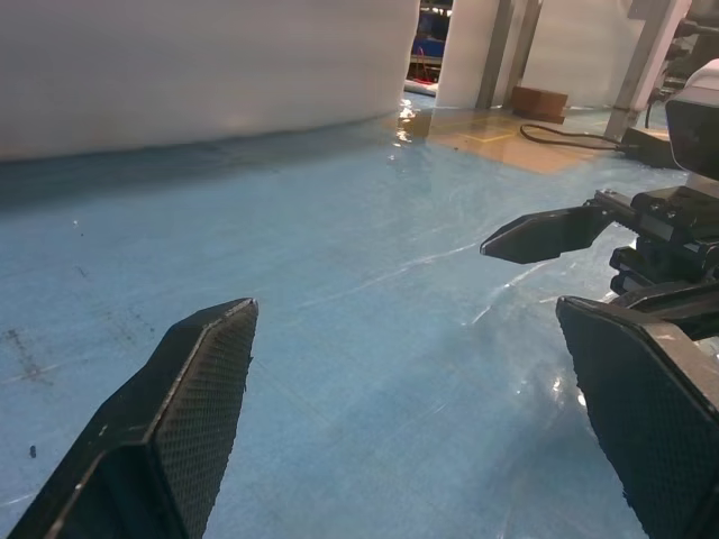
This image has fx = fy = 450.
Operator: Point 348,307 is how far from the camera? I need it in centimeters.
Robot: ~28.9 cm
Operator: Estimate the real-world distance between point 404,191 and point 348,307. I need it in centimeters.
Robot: ~25.5 cm
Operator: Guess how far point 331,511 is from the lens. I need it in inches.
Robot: ~6.5 in
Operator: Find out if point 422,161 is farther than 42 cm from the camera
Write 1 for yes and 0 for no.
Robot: 1
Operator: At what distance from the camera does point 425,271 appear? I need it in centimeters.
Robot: ~34.3 cm
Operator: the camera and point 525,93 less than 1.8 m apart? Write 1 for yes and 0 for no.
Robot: 1
